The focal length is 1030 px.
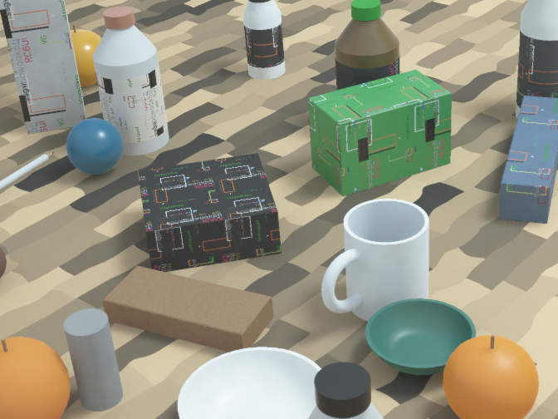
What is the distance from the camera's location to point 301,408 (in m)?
0.73

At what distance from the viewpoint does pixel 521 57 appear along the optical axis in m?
1.06

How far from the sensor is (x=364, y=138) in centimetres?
96.6

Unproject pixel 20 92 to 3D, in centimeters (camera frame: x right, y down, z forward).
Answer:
(-27.8, -12.5, 112.1)

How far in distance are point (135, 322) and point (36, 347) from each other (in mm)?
122

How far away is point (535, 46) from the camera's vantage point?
1.04 metres

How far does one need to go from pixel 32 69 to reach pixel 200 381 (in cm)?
50.2

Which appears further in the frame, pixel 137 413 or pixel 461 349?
pixel 137 413

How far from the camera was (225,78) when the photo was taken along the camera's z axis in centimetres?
123.8

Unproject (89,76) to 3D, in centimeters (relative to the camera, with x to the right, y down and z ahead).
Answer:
(-22.2, -15.5, 121.7)

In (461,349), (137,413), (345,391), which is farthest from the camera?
(137,413)

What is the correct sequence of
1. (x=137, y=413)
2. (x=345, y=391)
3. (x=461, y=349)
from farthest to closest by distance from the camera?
1. (x=137, y=413)
2. (x=461, y=349)
3. (x=345, y=391)

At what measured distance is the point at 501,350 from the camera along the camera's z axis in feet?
2.26

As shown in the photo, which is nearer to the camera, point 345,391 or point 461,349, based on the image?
point 345,391

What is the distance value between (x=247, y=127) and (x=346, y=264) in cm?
37.5

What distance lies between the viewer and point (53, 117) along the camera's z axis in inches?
45.03

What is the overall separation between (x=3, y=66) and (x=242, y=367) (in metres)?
0.70

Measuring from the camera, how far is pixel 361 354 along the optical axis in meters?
0.79

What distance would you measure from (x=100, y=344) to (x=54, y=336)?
0.12 m

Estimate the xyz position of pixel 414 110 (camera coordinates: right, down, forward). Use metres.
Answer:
(0.129, -0.094, 0.976)

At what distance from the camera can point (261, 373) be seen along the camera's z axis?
758 millimetres

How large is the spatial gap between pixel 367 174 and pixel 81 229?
0.898ft
